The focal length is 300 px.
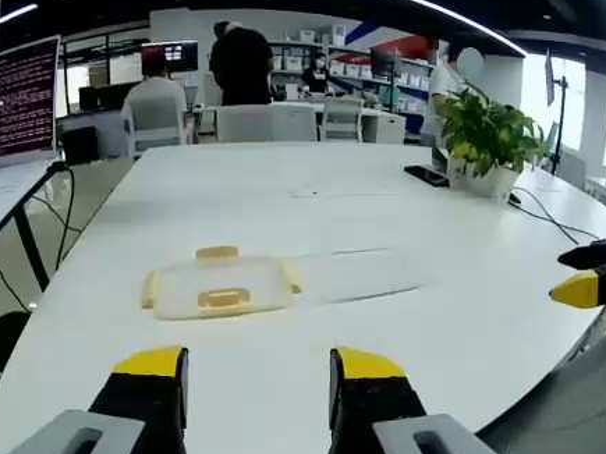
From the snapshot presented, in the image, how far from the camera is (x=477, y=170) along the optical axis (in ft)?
2.527

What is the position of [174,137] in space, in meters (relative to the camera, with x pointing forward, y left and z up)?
(2.166, 1.034, 0.735)

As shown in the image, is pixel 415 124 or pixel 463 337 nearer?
pixel 463 337

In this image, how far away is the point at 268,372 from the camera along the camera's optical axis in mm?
266

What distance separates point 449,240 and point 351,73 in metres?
5.365

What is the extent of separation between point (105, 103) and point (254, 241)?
509.7cm

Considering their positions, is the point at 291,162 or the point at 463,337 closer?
the point at 463,337

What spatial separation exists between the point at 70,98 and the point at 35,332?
5.727m

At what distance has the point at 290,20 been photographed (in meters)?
4.552

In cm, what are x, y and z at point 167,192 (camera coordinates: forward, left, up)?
(64.1, 31.7, 8.0)

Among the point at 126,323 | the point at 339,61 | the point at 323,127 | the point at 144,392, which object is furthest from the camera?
the point at 339,61

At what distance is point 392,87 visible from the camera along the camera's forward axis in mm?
4297

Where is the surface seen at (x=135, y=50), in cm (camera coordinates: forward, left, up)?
(396.7, 290.3, 318.4)

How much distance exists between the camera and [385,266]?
449mm

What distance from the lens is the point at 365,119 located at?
3.495 meters

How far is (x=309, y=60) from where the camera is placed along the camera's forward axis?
15.829ft

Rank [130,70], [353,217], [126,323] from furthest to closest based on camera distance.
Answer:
[130,70], [353,217], [126,323]

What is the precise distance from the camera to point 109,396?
2.40 inches

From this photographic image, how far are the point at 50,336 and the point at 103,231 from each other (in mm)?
266

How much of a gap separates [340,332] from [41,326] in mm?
373

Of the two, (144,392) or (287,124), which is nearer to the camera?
(144,392)

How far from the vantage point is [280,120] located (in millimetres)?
1239

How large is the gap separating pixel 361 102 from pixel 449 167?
8.715 feet
